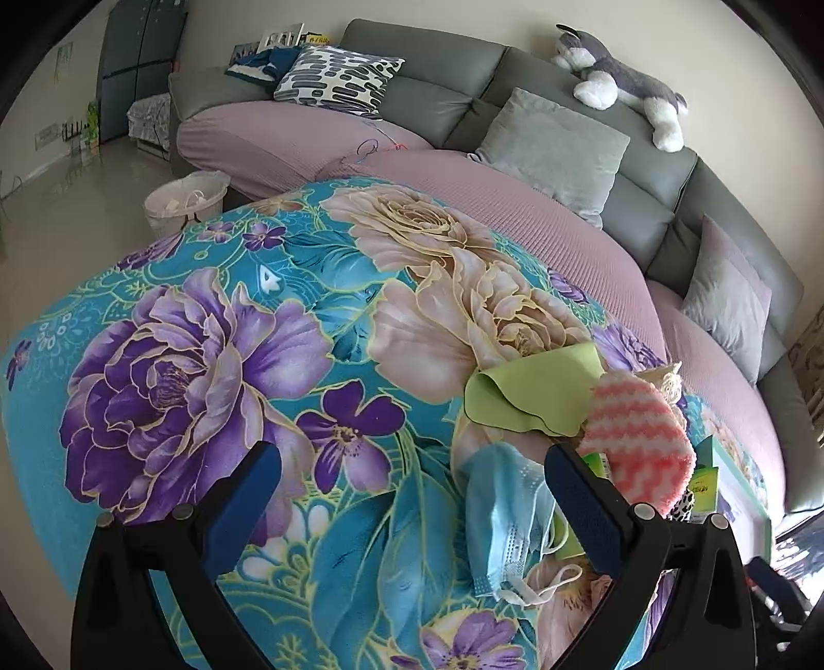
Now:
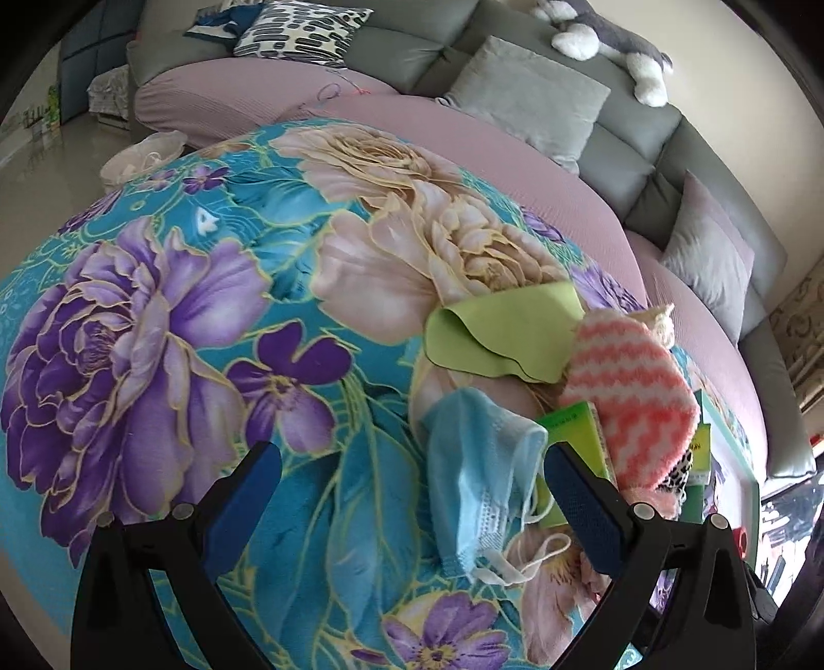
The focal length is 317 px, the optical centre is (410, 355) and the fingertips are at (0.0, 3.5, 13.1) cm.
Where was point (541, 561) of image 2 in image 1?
[556, 587]
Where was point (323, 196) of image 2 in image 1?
[375, 264]
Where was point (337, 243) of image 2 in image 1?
[388, 310]
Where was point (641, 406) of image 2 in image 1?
[645, 456]
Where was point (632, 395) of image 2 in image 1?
[638, 446]
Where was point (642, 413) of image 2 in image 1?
[647, 461]
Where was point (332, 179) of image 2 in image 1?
[381, 247]
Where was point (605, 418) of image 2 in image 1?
[615, 466]
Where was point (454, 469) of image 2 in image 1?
[487, 508]
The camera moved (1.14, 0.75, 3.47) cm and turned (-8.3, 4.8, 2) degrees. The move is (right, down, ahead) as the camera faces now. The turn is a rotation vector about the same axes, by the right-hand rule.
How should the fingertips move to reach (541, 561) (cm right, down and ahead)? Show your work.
In image 1: (556, 587)
Lens distortion: too large to triangulate
Depth ≈ 13.6 cm
Right of the camera ≈ 7.2 cm
Down from the camera ≈ 11.3 cm
Offset = (right, down, depth) − fingertips = (7.2, 11.3, 13.6) − (0.0, 3.5, 13.1) = (7.2, 7.8, 0.5) cm
Between the fingers? no
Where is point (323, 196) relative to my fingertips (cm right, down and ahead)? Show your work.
In image 1: (375, 264)
Lens distortion: too large to triangulate
Depth ≈ 22.2 cm
Right of the camera ≈ -6.9 cm
Down from the camera ≈ -12.5 cm
Offset = (right, down, depth) − fingertips = (-6.9, -12.5, 22.2) − (0.0, 3.5, 13.1) = (-6.9, -16.0, 9.1) cm
Between the fingers? no
